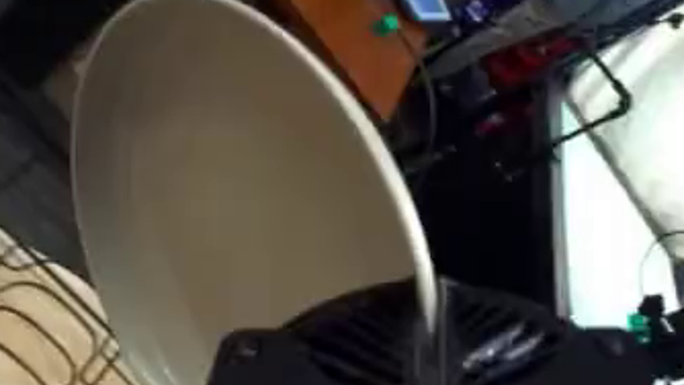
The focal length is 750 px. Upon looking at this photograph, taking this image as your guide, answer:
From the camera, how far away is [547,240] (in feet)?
7.201

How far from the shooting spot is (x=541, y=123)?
2.907 metres

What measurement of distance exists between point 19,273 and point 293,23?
3.877ft

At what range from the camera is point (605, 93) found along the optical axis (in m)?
3.198

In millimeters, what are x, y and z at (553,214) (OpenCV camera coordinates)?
(662, 66, 2290)

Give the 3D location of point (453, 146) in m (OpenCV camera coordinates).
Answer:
(0.502, -0.207, 3.346)

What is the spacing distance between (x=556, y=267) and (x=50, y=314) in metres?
1.690

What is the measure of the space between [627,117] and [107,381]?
2954 mm

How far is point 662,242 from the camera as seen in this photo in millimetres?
3440

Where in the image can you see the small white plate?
(250,199)

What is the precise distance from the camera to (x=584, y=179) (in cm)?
283.4

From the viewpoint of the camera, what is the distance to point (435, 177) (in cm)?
331.0

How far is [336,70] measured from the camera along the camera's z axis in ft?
5.619

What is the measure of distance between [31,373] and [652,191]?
3.210m

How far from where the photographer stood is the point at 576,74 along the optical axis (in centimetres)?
326.8
